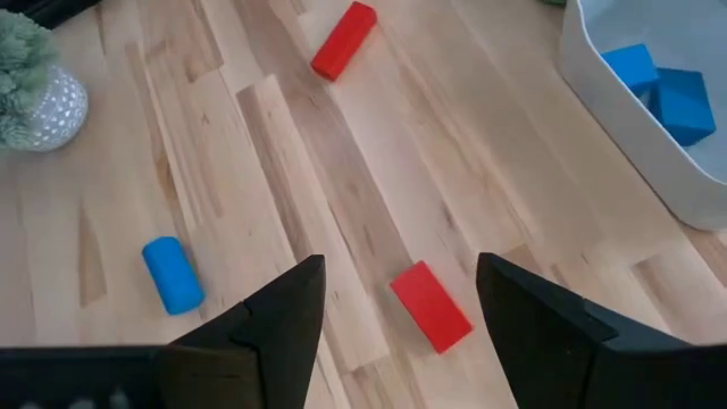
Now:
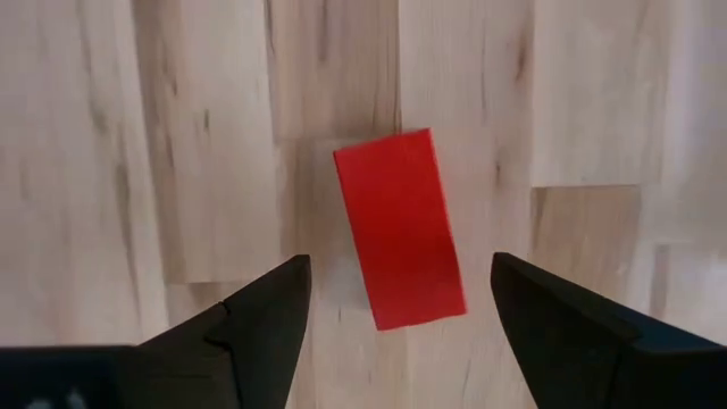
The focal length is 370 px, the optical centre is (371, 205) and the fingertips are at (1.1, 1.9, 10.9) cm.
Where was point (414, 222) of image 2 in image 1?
[431, 297]
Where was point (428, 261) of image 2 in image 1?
[444, 311]
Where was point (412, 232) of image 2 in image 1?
[432, 302]
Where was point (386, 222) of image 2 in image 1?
[421, 302]
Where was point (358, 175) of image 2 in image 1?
[403, 288]
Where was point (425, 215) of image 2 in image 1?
[436, 294]
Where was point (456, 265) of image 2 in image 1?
[455, 308]
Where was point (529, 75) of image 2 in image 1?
[454, 222]
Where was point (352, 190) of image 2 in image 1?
[403, 294]
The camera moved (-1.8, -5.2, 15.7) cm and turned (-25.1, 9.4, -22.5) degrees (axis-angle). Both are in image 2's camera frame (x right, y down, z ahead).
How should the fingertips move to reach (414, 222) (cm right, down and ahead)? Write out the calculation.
In image 1: (431, 297)
Lens distortion: small
Without the rotation = (431, 297) rotated by (25.1, -9.4, 22.5) degrees = (363, 140)
Shift in y = 140 - 222 = -82 px
Pixels from centre = 140 - 205 = -65 px
Depth = (focal length · move down - pixels from centre · move ahead) / shift = (370 · (-5.2) - (-65) · 15.7) / (-82) = (-1924 - (-1020.5)) / (-82) = -903.5 / (-82) = 11.0 cm
Right of the camera = (x - centre x) · depth / focal length = (414 - 371) · 11.0 / 370 = 1.3 cm
Down from the camera = (y - centre y) · depth / focal length = (222 - 205) · 11.0 / 370 = 0.5 cm
From the fingertips = (right, down, depth) - fingertips = (1.3, 0.5, 11.0) - (1.1, 1.9, 10.9) = (0.2, -1.4, 0.1) cm
Between the fingers? maybe
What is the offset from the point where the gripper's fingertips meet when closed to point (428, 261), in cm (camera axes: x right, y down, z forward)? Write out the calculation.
In image 1: (444, 311)
Lens distortion: small
Without the rotation = (444, 311) rotated by (25.1, -9.4, 22.5) degrees = (369, 156)
Shift in y = 156 - 261 = -105 px
Pixels from centre = 156 - 205 = -49 px
Depth = (focal length · move down - pixels from centre · move ahead) / shift = (370 · (-5.2) - (-49) · 15.7) / (-105) = (-1924 - (-769.3)) / (-105) = -1154.7 / (-105) = 11.0 cm
Right of the camera = (x - centre x) · depth / focal length = (428 - 371) · 11.0 / 370 = 1.7 cm
Down from the camera = (y - centre y) · depth / focal length = (261 - 205) · 11.0 / 370 = 1.7 cm
From the fingertips = (right, down, depth) - fingertips = (1.7, 1.7, 11.0) - (1.1, 1.9, 10.9) = (0.6, -0.2, 0.1) cm
Between the fingers? yes
